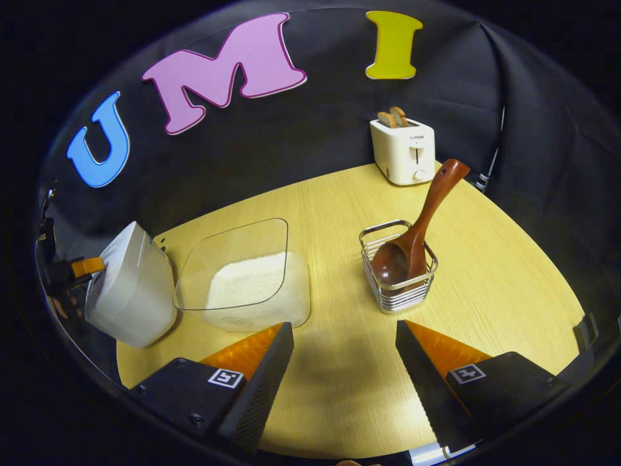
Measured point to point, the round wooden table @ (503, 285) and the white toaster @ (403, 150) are 0.370 m apart.
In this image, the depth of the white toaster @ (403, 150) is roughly 0.399 m.
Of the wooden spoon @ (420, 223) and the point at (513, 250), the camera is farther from the point at (513, 250).
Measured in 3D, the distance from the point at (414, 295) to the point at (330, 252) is 0.192 m.
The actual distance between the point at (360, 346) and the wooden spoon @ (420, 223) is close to 0.193 m.
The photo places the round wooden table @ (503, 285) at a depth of 0.206 m.
